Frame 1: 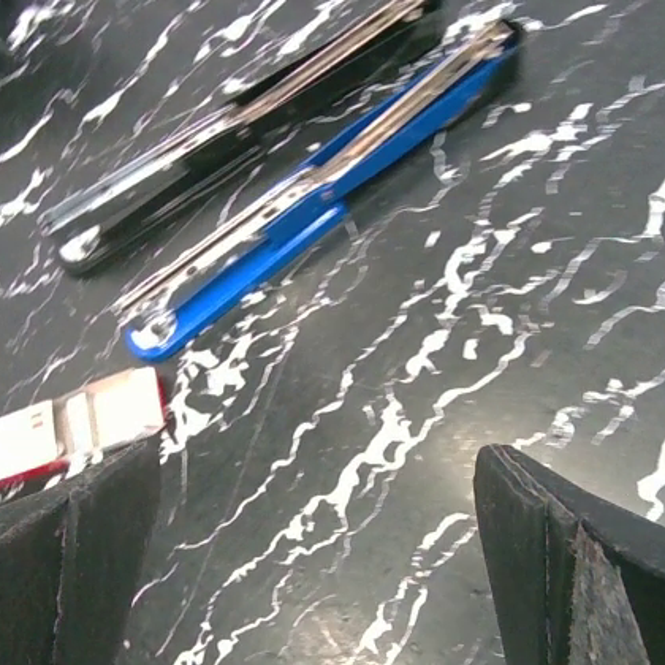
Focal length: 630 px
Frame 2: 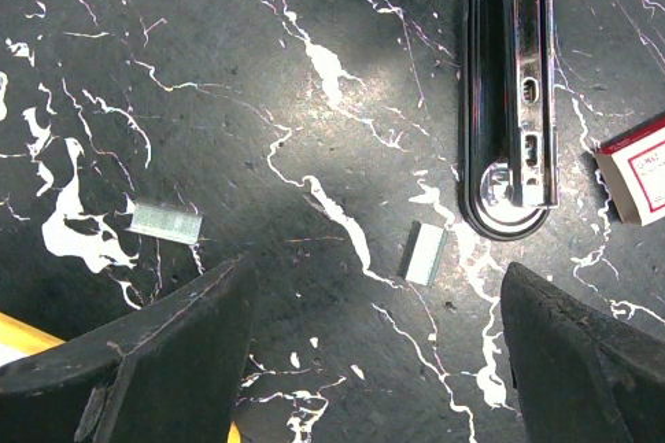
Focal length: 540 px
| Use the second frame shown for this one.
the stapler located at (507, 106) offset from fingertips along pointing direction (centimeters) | 9 |
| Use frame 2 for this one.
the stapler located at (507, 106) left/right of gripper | right |
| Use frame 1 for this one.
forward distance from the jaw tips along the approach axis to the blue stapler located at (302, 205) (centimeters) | 22 |
